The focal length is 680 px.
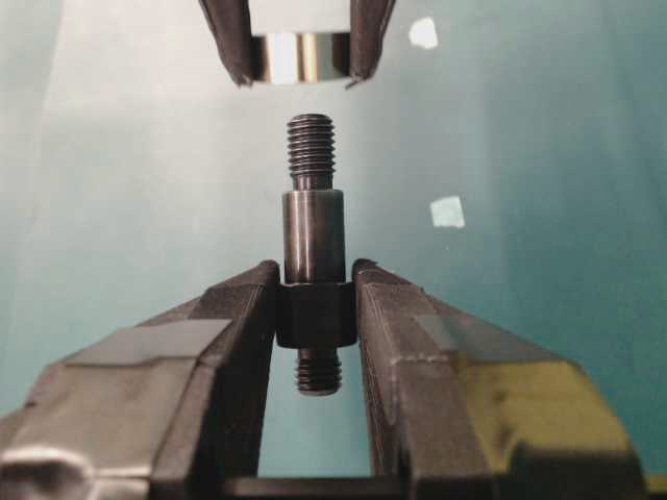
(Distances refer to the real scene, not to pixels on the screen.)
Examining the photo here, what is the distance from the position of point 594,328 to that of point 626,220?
4.4cm

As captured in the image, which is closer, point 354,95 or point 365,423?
point 365,423

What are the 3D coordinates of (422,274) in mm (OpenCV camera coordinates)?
(35, 5, 253)

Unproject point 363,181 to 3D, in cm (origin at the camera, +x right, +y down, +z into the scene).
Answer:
(1.4, -3.2, 27.4)

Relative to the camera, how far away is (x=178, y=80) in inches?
12.31

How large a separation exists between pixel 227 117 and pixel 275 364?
0.116 meters

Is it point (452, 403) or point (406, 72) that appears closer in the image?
point (452, 403)

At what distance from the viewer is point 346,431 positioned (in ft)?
0.770

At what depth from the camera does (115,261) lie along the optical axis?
0.918ft

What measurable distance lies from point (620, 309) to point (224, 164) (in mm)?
166

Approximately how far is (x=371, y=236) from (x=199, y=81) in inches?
4.52

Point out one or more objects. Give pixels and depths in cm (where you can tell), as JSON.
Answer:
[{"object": "washer", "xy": [303, 57]}, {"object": "shaft", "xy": [314, 234], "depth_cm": 16.0}]

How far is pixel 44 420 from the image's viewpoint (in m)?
0.072

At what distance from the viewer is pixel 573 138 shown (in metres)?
0.265

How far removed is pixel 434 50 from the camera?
0.294 meters

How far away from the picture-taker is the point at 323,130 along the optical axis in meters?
0.162

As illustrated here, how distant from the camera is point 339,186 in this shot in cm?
27.5

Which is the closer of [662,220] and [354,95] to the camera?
[662,220]
